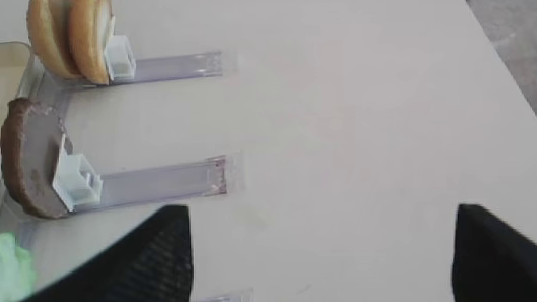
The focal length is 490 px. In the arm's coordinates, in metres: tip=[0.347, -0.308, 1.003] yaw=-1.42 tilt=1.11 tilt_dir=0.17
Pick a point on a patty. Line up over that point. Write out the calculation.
Patty: pixel (26, 171)
Spot straight below the gripper: below the picture
Gap right in the picture ~ -0.198 m
Gap up in the picture ~ 0.138 m
Picture right, in the arm's axes = (cos(yaw), sin(yaw)) = (cos(-1.42), sin(-1.42)) = (0.150, -0.989)
Picture up, in the arm's axes = (-sin(yaw), cos(yaw)) = (0.989, 0.150)
Move = gap right * picture right + gap up * picture up = -0.198 * (0.150, -0.989) + 0.138 * (0.989, 0.150) = (0.107, 0.217) m
New position = tip + move = (0.347, -0.308) + (0.107, 0.217) = (0.454, -0.091) m
Length of the move = sqrt(0.107**2 + 0.217**2) = 0.242 m
Already lined up (within 0.02 m)? 0.242 >= 0.02, so no
